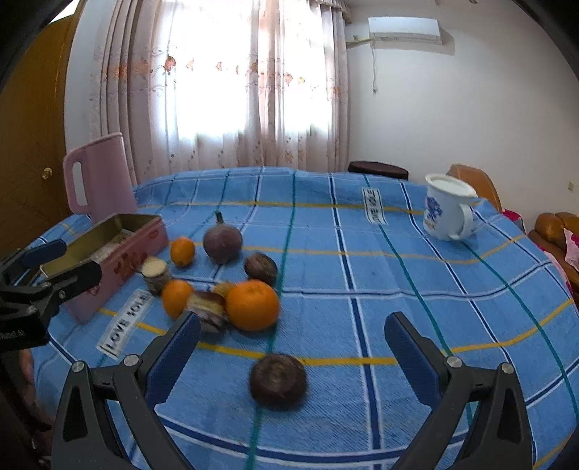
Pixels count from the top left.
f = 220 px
To wedge a folded napkin into the gap between the white mug and the orange at (252, 306), which side of the orange at (252, 306) should it go against, from the camera's view: left or right?
A. left B. right
Answer:
B.
To keep a tool well away from the orange at (252, 306), on which side of the white mug should it wait, right or left in the image?
A. right B. left
Answer:
A.
If depth keying removed only the more distant of the orange at (252, 306) and the white mug, would the white mug disappear from the picture?
A. yes B. no
Answer:
A.
